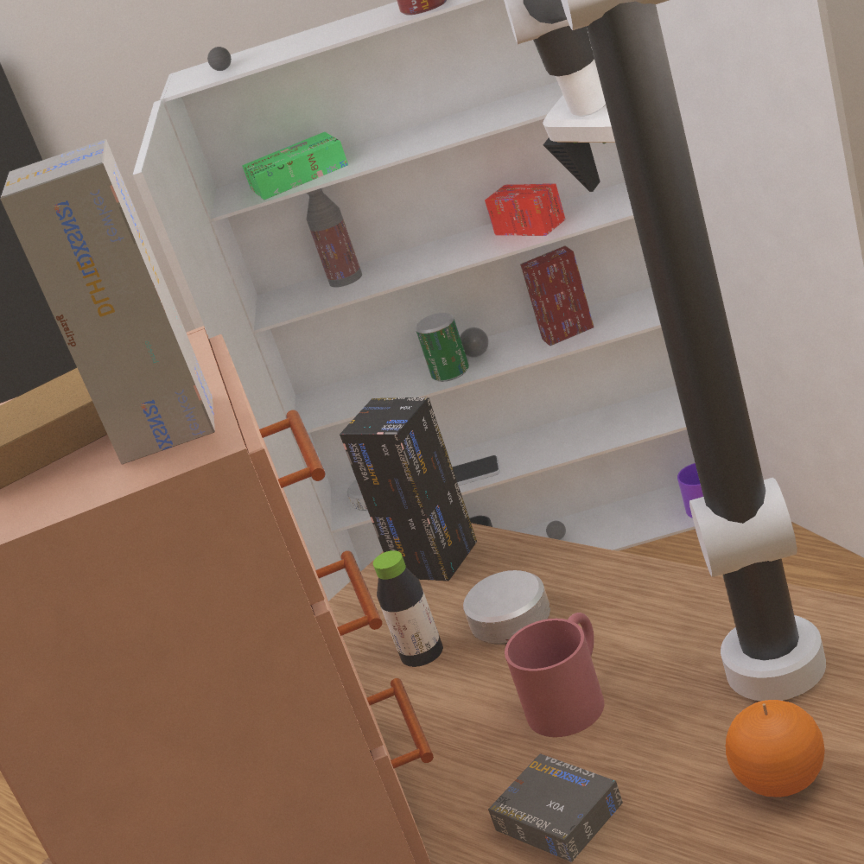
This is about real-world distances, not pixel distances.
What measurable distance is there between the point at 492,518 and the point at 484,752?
1725 millimetres

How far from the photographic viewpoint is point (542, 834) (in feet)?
4.060

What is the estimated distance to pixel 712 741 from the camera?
1.305 metres

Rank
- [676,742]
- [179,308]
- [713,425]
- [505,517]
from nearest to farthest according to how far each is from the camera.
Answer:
[713,425] < [676,742] < [505,517] < [179,308]

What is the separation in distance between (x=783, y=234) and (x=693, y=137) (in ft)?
0.781

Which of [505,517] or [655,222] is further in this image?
[505,517]

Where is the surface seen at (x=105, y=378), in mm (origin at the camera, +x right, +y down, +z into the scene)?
(-229, -37, 1054)

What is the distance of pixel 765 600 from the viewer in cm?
129.1

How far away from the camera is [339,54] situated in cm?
264.7

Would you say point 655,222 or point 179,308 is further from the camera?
point 179,308

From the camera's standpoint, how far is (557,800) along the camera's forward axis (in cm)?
125.9

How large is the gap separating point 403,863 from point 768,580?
388mm

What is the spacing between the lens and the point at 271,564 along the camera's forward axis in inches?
42.82

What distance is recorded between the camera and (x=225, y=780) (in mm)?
1152

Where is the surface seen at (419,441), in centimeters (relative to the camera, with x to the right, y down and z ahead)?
(-1.3, 1.0, 159.3)

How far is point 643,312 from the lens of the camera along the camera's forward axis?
2805 mm

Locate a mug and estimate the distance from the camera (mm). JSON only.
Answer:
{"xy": [561, 685], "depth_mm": 1341}

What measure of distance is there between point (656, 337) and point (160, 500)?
200.6cm
